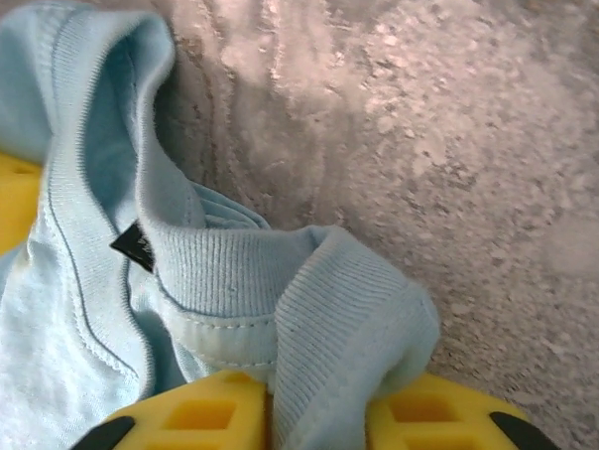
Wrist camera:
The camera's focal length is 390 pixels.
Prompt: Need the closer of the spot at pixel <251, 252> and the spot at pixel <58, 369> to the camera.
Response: the spot at pixel <251, 252>

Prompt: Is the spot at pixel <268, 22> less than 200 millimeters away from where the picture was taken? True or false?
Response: true

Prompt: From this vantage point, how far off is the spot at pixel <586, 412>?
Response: 76 millimeters

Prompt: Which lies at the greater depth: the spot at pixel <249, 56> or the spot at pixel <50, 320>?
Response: the spot at pixel <50, 320>

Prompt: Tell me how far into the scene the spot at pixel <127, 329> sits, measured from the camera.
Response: 109 millimeters

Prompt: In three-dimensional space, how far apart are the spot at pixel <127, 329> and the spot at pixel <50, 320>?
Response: 42 millimeters

